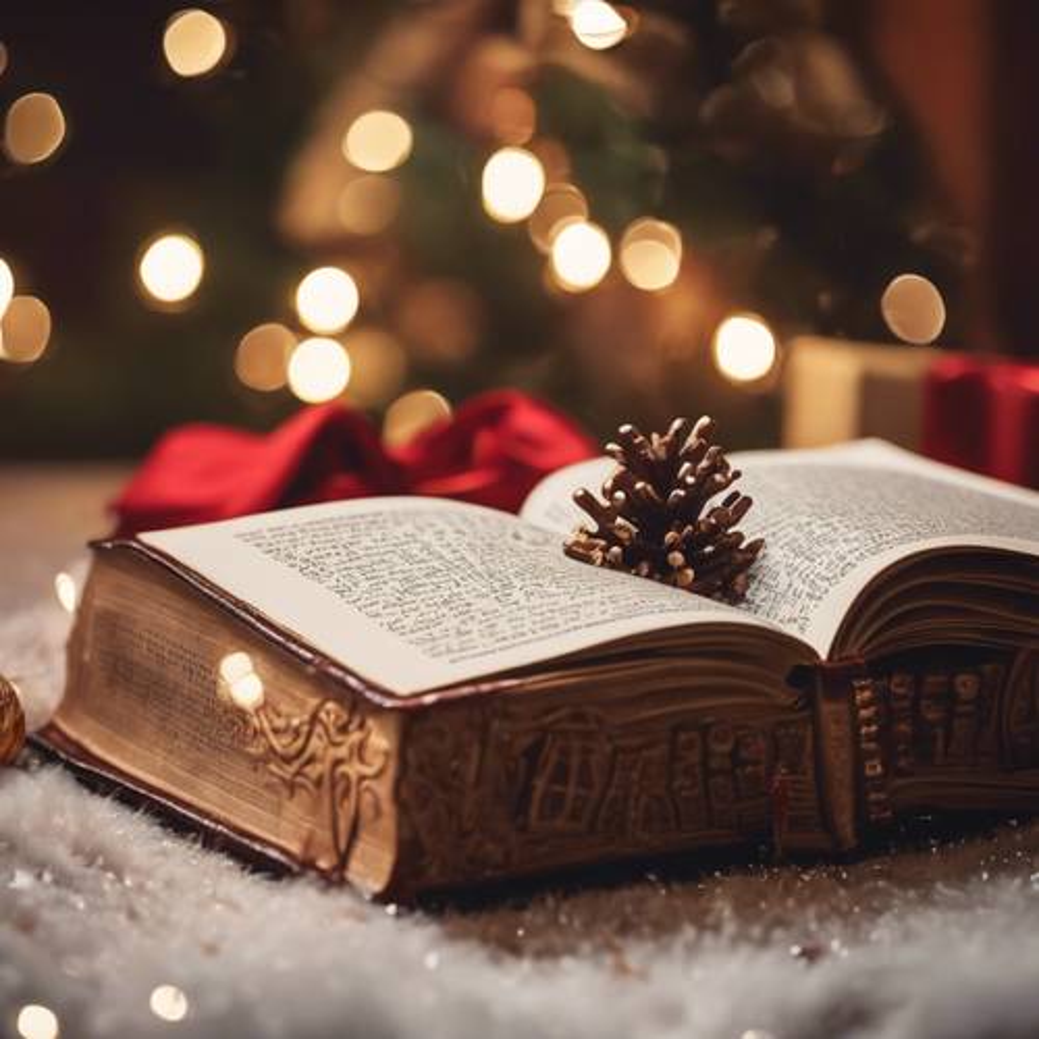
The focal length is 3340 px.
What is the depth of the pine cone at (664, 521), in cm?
85.1
